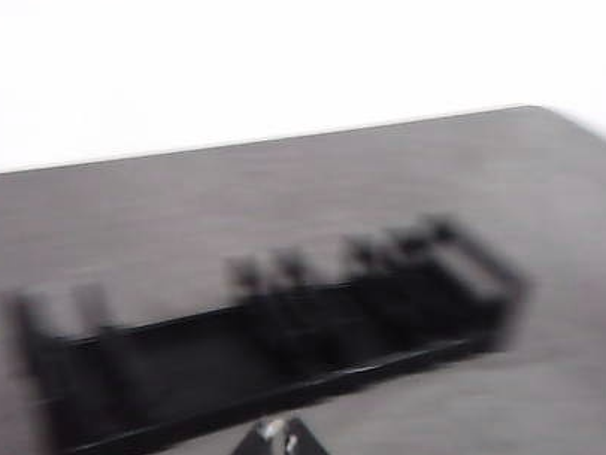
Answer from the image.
Depth-wise, point (12,379) or point (112,72): which comes first? Answer: Point (12,379).
distance from camera to point (99,32), in centimeters? Answer: 74.4 cm.
So how far away from us is the rack @ (254,345) in this picture, in centimeters? Answer: 56.1 cm.
nearer the camera? point (405,322) or point (196,231) Answer: Point (405,322).
what's the real distance the rack @ (254,345) to point (382,296)
Report lengths in centimeters. Answer: 13.6 cm.
Could you estimate how far point (382,296) is from the camera, in centimeters? Answer: 62.6 cm.
how far away is point (179,221) from the camera in this shot
Report lengths in centimeters. Answer: 72.0 cm.
